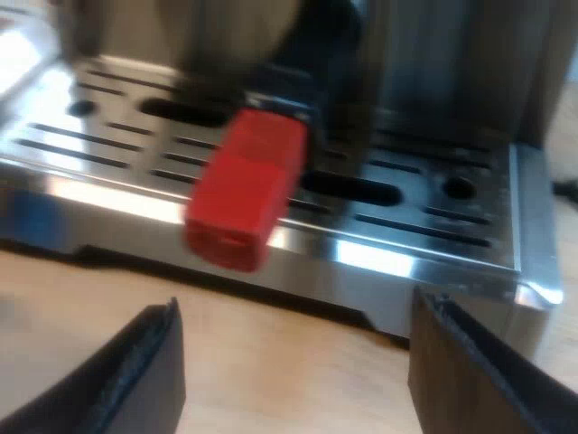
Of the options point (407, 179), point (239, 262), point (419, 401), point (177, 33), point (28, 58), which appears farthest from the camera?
point (28, 58)

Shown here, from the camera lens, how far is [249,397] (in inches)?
10.60

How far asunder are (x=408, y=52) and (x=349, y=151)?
65 mm

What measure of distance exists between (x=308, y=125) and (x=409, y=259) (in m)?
0.117

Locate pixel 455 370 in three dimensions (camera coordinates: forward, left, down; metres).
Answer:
(0.100, -0.028, 0.026)

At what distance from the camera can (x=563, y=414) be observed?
0.072 meters

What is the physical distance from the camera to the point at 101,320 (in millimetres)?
296

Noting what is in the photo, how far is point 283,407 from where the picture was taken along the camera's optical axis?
266 mm

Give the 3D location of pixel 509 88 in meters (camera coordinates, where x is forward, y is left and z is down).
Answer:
(0.315, -0.120, -0.078)

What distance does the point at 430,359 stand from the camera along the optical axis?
114 mm

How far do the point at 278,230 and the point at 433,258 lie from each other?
0.076 metres

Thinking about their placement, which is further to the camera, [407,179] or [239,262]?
[407,179]

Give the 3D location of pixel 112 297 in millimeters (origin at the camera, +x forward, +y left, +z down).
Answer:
(307, 102, 39)

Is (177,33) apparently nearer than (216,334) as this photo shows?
No

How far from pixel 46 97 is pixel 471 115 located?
10.22 inches

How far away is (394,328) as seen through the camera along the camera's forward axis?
0.276 m

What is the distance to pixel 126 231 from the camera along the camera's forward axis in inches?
11.33

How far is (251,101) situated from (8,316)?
207 millimetres

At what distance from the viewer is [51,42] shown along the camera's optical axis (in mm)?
402

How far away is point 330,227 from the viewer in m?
0.274

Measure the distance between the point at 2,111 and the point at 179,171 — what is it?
12.5 cm

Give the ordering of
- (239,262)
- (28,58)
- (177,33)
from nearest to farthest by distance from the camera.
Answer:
(239,262) → (177,33) → (28,58)

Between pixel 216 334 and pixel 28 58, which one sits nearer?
pixel 216 334
